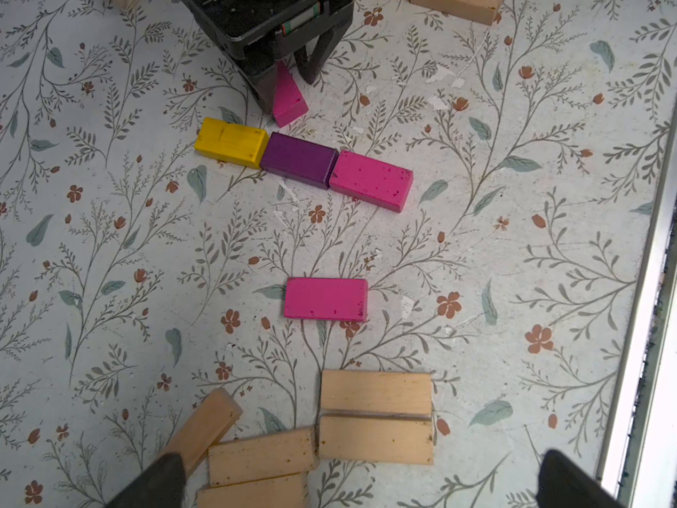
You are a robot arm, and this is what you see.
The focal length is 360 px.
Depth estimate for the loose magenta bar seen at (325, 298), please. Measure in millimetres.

260mm

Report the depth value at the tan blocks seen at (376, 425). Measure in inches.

9.4in

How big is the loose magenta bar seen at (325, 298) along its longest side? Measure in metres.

0.061m

